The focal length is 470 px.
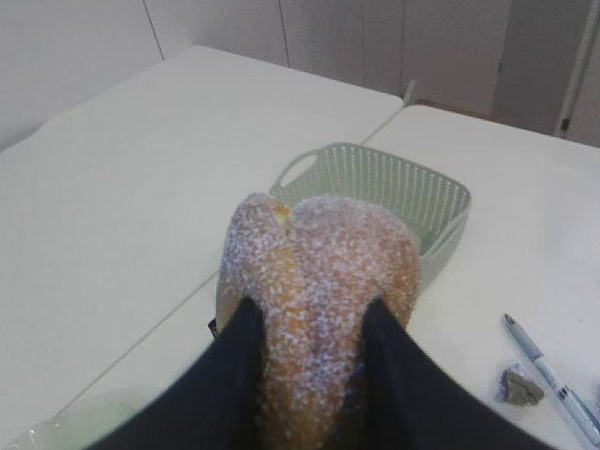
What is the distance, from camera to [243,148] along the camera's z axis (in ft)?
2.60

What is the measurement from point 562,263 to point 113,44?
921mm

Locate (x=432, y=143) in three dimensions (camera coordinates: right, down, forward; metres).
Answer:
(0.205, -0.126, 0.727)

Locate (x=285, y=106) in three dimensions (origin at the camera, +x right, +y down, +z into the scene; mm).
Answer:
(-27, -222, 874)

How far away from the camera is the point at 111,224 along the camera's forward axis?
2.281 ft

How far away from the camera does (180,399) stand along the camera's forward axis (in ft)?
0.25

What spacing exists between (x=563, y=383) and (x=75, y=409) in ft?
1.54

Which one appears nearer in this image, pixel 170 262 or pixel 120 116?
pixel 170 262

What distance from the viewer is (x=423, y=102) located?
204.0 cm

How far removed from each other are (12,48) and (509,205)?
874 mm

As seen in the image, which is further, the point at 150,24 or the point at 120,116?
the point at 150,24

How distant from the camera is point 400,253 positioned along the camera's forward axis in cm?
12.4

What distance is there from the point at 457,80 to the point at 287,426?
6.524ft

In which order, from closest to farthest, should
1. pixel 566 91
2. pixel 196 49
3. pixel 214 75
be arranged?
pixel 214 75
pixel 196 49
pixel 566 91

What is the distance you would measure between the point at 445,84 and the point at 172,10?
4.095ft

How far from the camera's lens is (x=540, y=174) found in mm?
640

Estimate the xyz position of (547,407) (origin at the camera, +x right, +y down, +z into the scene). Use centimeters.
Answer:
(21.9, 16.1, 42.5)

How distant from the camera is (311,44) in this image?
154.5cm

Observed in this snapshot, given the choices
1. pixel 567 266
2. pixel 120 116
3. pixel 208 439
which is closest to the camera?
pixel 208 439

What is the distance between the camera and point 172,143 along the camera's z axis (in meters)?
0.83

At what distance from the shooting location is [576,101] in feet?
4.68

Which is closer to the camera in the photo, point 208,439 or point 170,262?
point 208,439

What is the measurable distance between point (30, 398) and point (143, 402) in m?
0.13
